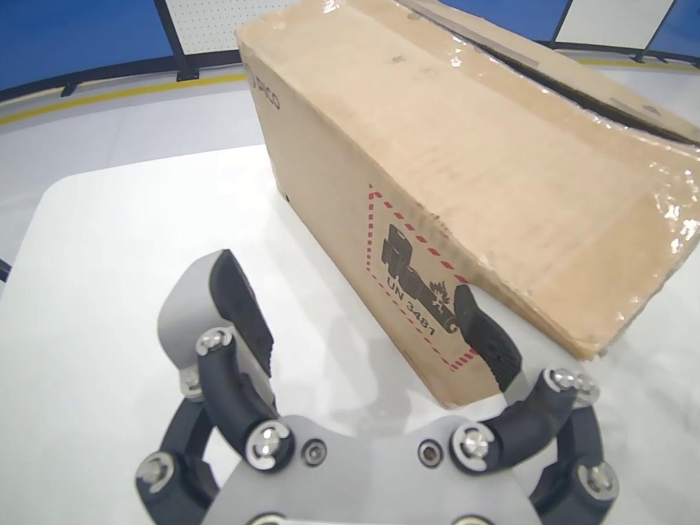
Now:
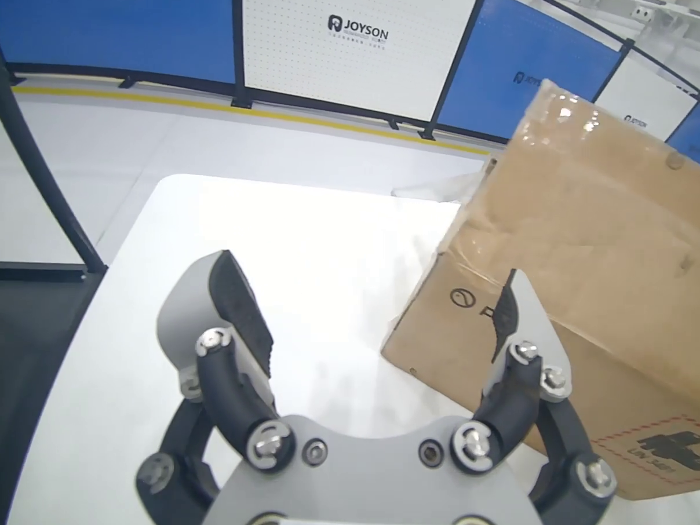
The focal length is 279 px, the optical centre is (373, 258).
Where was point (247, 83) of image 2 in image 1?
[186, 51]
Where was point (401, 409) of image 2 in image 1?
[340, 407]
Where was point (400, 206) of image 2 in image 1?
hidden
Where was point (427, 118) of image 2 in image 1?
hidden
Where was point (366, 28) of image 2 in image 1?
out of view
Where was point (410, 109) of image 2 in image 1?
hidden
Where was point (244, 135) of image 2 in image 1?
[199, 111]
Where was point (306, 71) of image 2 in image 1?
[244, 17]
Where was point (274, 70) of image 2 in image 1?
[211, 27]
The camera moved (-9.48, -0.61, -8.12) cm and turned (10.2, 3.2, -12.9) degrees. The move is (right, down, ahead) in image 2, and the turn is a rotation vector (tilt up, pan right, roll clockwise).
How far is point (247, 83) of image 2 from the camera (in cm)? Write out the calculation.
In image 1: (186, 51)
Lens distortion: too large to triangulate
Depth ≈ 183.7 cm
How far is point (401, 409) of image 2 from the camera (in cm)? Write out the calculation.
In image 1: (340, 407)
Lens distortion: small
Corrected for the turn = (340, 407) rotated by (-10.2, -3.2, 12.9) degrees = (276, 465)
Shift in x = 276 − 401 = -125 px
Pixels from centre = 276 − 373 = -97 px
Depth = (focal length × move right − pixels from centre × move ahead) ÷ shift = (279 × (-9.48) − (-97) × (-8.12)) ÷ (-125) = (-2644.92 − 787.64) ÷ (-125) = -3432.56 ÷ (-125) = 27.5 cm
